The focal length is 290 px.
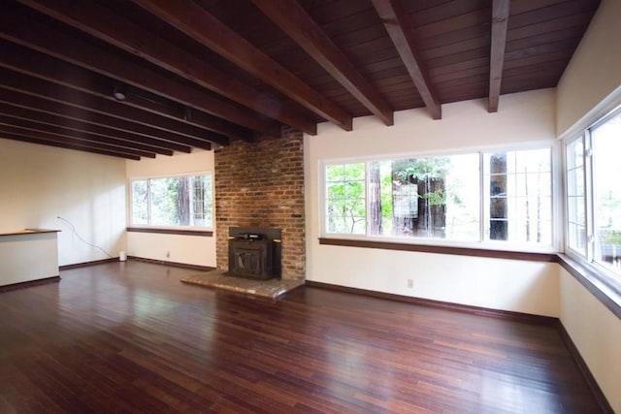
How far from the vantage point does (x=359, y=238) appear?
4.25 meters

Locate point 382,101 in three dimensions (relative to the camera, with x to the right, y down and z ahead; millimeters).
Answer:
(873, -1278, 3498)

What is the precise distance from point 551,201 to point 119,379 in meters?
4.41

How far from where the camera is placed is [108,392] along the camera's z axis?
6.75ft

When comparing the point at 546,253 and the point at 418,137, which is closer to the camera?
the point at 546,253

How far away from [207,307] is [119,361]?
49.5 inches

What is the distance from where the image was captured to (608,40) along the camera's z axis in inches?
69.5

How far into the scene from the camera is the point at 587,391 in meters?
2.02

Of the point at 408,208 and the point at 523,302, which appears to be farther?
the point at 408,208

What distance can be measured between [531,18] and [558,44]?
0.56m

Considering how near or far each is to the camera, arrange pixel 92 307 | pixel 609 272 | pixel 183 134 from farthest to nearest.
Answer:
pixel 183 134, pixel 92 307, pixel 609 272

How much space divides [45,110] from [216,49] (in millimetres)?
2839

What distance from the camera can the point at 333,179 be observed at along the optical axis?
455 centimetres

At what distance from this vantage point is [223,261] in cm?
544

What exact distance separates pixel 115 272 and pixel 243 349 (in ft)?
14.1

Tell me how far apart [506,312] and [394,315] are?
1251 millimetres

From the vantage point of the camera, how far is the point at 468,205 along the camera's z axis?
3598mm

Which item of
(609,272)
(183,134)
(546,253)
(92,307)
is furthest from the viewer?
(183,134)

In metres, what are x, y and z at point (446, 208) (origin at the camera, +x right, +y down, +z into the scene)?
(1.75, 0.02, 3.72)

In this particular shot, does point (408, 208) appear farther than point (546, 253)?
Yes

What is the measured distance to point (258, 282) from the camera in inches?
180

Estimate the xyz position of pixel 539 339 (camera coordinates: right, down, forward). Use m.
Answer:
(2.18, 1.27, 2.76)

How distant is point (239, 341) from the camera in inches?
109
